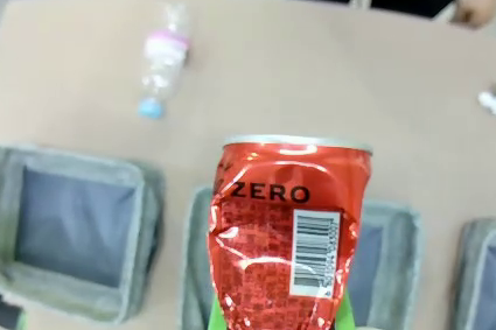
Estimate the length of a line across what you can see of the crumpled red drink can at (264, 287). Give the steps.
Real span ~ 3.6 cm
Edge pixels: (213, 279), (340, 300)
Span in pixels = sqrt((340 - 213)**2 + (300 - 279)**2) = 129 px
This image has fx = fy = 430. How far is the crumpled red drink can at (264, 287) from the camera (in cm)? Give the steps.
Depth = focal length * real span / span in pixels = 430 * 3.6 / 129 = 12.0 cm
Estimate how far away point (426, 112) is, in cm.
56.1
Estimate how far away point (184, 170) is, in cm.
60.1
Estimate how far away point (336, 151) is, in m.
0.11
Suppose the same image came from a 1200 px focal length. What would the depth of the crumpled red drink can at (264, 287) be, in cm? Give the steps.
Depth = focal length * real span / span in pixels = 1200 * 3.6 / 129 = 33.5 cm
